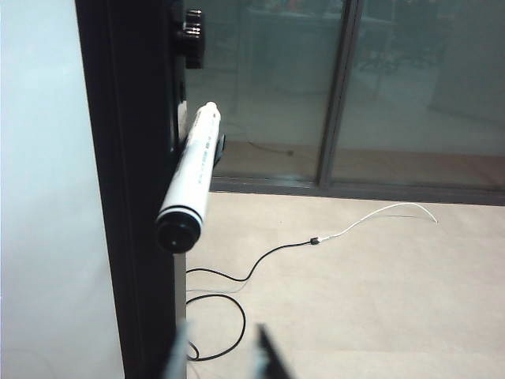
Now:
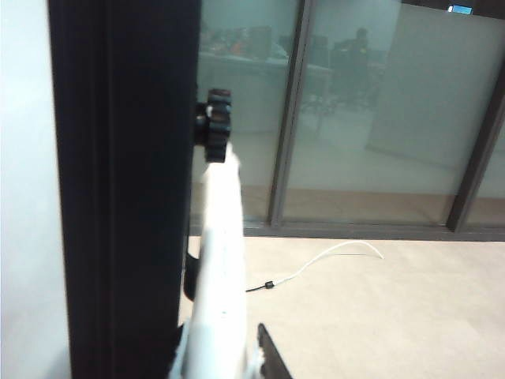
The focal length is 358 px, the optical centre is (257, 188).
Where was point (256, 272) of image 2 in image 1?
[302, 228]
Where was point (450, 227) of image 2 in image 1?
out of view
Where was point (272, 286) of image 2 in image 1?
[317, 242]
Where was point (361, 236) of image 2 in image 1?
[414, 198]
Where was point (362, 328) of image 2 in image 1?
[407, 286]
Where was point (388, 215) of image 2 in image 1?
[445, 178]
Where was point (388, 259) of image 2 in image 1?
[442, 223]
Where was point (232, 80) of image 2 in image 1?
[284, 36]
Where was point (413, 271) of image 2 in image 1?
[468, 236]
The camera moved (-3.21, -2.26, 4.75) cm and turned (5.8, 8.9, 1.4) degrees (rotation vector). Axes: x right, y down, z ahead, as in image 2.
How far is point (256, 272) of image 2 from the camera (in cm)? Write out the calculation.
In image 1: (302, 228)
Lens distortion: small
With the camera's turn undone = (302, 228) rotated by (-5.8, -8.9, -1.4) degrees = (248, 264)
Shift in x = 248 - 256 = -8 px, too small to triangulate
Estimated depth ~ 156.4 cm
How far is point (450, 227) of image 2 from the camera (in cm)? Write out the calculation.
In image 1: out of view, so can't triangulate
Estimated depth ~ 187.6 cm
